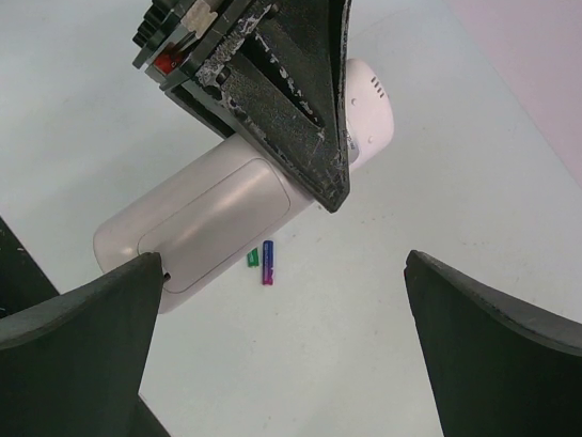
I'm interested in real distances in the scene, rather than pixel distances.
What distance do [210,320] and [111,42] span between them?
28.2cm

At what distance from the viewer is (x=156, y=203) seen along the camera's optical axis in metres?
0.160

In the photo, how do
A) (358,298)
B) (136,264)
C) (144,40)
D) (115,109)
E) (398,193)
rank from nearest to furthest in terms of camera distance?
(136,264) → (144,40) → (115,109) → (358,298) → (398,193)

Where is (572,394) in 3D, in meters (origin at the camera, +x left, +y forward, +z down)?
(-0.043, 0.063, 0.027)

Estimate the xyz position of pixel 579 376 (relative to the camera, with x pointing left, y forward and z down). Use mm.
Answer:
(-43, 62, 23)

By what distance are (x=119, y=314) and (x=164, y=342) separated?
0.257 m

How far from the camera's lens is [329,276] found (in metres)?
0.433

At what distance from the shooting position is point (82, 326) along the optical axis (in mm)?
91

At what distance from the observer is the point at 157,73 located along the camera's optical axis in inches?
6.06

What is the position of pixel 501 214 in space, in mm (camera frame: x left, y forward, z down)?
(-292, 580, -6)

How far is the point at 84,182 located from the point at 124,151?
4.5 cm

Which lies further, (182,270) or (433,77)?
(433,77)

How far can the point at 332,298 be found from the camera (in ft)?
1.398

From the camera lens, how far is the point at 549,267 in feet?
1.944

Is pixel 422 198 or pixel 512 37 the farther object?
pixel 512 37

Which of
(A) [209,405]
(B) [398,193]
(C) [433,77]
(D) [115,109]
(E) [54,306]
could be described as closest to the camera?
(E) [54,306]

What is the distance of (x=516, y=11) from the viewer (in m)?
0.619

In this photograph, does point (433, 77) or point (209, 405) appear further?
point (433, 77)

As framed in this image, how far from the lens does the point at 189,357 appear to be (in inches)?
13.88

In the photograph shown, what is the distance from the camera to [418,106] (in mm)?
568

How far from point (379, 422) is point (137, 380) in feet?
1.141

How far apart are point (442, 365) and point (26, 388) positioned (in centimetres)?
9.9

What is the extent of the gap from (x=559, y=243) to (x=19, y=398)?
704 millimetres
